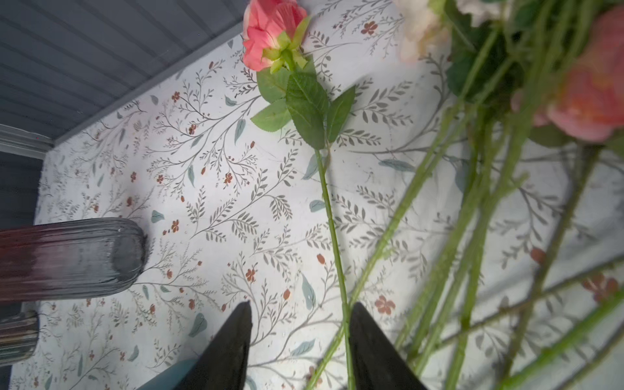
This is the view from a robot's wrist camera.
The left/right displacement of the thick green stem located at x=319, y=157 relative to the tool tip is 15 mm to the right.
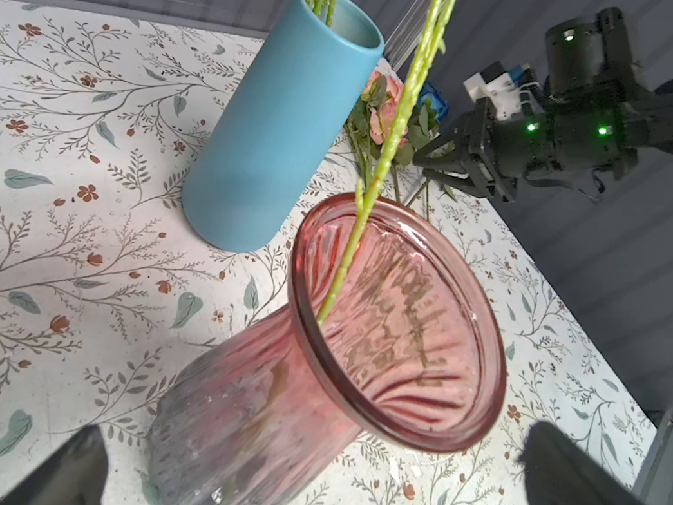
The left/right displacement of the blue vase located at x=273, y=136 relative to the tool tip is 30 mm to the left.
